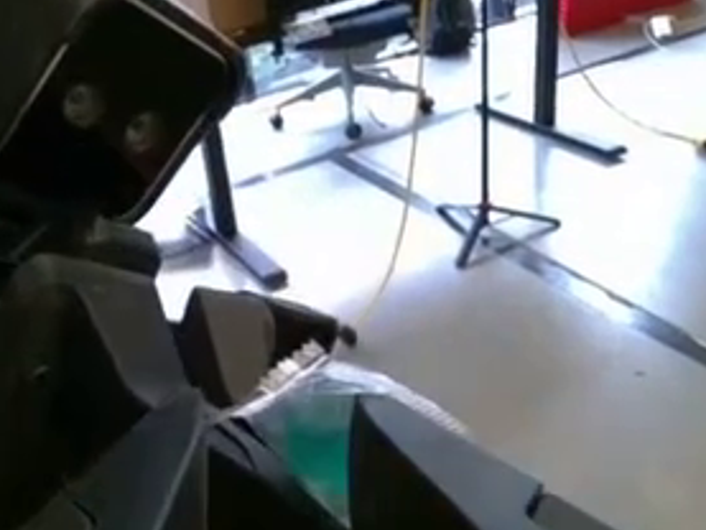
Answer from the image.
Query: Roughly how far is the spot at pixel (363, 424) from the spot at pixel (628, 80) in the actual scene (metres)?
Result: 4.1 m
Query: Distance from the spot at pixel (602, 279) to the spot at pixel (29, 477) (metres)?
Result: 2.5 m
Query: Is the spot at pixel (681, 312) in excess of 1 m from the lens? Return a boolean.
Result: true
Query: Any idea how far the spot at pixel (681, 312) is from the spot at pixel (462, 327) (metres)?
Result: 0.6 m
Query: Range to the spot at pixel (363, 424) (metres)?
Result: 0.1 m
Query: Give me the depth of the spot at pixel (29, 477). Answer in metres.
Result: 0.1 m
Query: Tell me the distance from the viewpoint to the spot at pixel (546, 352). Answer in metres.
Result: 2.2 m
Query: Camera distance of the spot at pixel (462, 327) (metres)?
Result: 2.4 m
